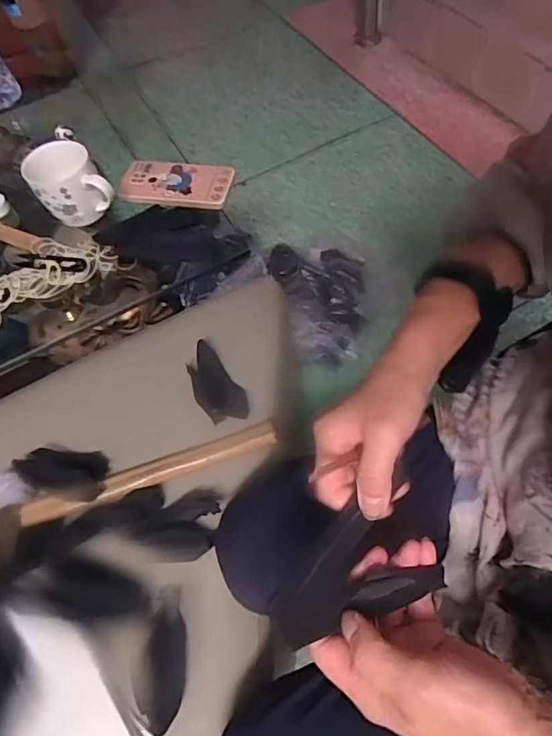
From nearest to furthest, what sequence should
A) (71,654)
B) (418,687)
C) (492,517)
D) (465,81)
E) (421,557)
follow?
1. (418,687)
2. (421,557)
3. (492,517)
4. (71,654)
5. (465,81)

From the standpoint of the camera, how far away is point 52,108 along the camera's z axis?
164.9 centimetres

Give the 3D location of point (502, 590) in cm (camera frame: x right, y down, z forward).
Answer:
(20.1, 19.5, 43.4)

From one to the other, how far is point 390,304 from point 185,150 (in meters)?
0.868

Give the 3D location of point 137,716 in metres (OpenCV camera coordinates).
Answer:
(-0.118, 0.302, 0.453)

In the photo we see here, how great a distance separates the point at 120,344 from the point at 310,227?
2.361 feet

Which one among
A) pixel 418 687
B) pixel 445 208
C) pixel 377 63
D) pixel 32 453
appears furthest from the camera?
pixel 377 63

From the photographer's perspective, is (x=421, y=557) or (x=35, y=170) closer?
(x=421, y=557)

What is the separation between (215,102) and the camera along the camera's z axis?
5.389 ft

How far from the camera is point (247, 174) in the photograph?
138.0cm

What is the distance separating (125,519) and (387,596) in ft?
1.021

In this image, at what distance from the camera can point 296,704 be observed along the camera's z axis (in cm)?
39.7

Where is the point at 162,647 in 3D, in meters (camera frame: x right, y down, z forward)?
(-0.103, 0.257, 0.479)

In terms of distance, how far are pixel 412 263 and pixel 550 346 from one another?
27.67 inches

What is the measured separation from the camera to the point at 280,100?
1.613 meters

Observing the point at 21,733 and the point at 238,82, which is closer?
the point at 21,733

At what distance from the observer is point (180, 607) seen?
0.495 meters

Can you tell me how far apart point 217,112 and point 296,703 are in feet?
5.297

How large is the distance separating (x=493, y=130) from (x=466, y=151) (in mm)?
94

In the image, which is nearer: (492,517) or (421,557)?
(421,557)

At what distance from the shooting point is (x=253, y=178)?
1365mm

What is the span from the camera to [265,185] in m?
1.353

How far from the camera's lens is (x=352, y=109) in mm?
1488
